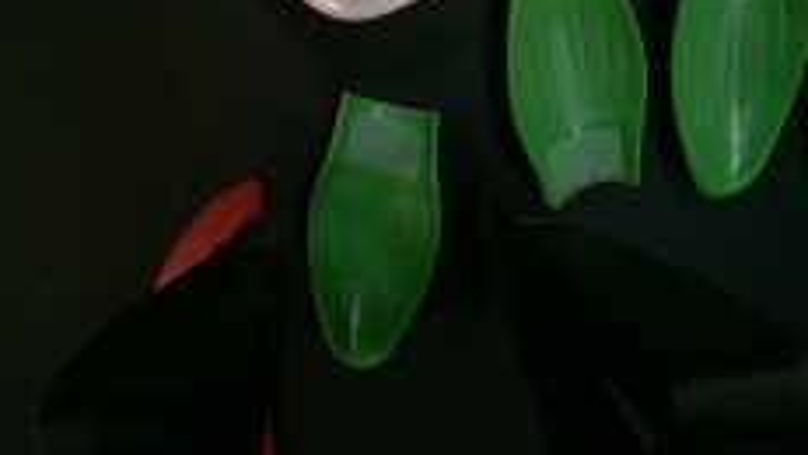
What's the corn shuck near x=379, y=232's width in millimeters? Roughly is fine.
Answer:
Around 32 mm
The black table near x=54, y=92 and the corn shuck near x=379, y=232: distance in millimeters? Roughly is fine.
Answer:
Around 87 mm
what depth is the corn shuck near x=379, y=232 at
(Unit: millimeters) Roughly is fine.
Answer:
Around 135 mm
